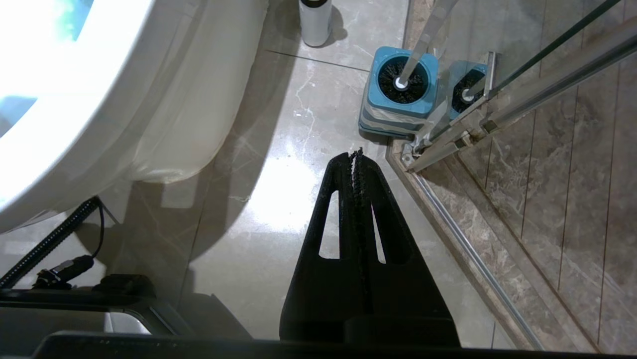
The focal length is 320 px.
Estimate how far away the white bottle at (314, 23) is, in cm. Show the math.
True span: about 5.9 cm
Endpoints: (300, 23), (331, 23)
Apparent span = 331 - 300 = 31 px
Depth = focal length * true span / apparent span = 320 * 5.9 / 31 = 60.9 cm
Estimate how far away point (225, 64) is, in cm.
55.6
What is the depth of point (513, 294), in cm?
57.7
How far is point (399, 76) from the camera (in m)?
0.51
